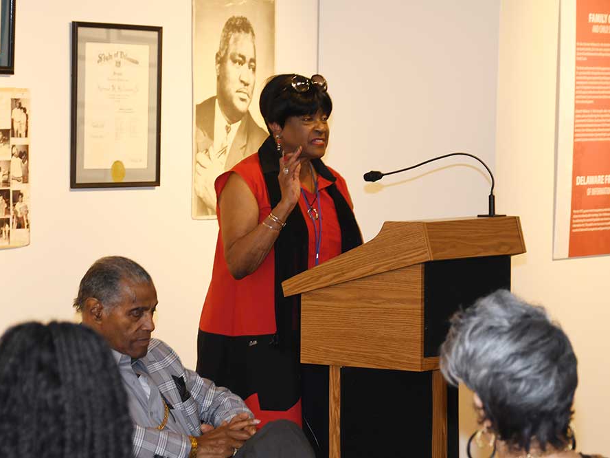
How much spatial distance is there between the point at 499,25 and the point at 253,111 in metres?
1.60

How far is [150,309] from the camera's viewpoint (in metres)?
5.65

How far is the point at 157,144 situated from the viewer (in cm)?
799

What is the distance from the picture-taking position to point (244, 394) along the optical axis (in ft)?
20.8

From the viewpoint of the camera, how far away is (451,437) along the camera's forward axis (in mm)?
6442

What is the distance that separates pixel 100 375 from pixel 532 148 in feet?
23.4

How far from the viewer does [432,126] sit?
30.2 ft

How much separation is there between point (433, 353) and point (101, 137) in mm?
2681

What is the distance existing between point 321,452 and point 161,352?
65cm

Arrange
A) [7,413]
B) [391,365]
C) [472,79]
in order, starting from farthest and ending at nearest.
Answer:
[472,79], [391,365], [7,413]

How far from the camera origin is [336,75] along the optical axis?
8.86 meters

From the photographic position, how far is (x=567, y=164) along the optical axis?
968 centimetres

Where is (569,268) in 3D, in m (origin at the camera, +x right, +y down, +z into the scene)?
(1.47, 0.22, 9.85)

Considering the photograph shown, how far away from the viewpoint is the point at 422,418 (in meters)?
6.06

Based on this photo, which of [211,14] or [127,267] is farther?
[211,14]

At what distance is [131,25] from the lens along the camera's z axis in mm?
7748

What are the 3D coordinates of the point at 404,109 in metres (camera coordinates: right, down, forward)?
(0.51, -0.61, 9.12)

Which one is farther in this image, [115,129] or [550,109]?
[550,109]

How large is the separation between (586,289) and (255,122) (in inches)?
96.8

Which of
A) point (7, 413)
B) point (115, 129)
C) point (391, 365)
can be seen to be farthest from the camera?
point (115, 129)

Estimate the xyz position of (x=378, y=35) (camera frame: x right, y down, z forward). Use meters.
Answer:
(0.37, -0.98, 8.97)

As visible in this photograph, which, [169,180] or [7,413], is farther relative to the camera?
[169,180]

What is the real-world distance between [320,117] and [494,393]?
2.94 metres
